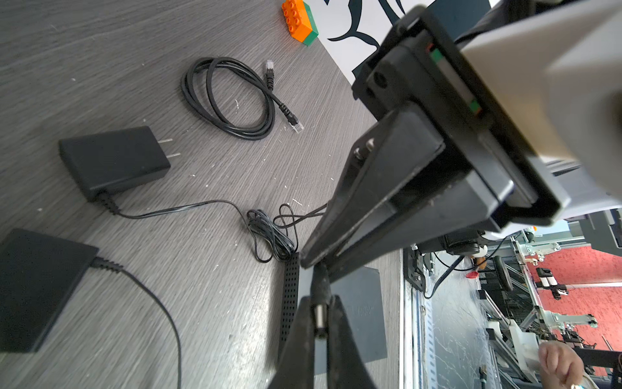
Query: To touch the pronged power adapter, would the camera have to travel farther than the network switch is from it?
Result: No
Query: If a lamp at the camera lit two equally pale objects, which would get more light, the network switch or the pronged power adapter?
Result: The pronged power adapter
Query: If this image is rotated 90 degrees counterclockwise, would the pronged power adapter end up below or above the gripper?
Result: Below
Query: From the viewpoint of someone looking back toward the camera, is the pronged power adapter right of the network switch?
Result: Yes
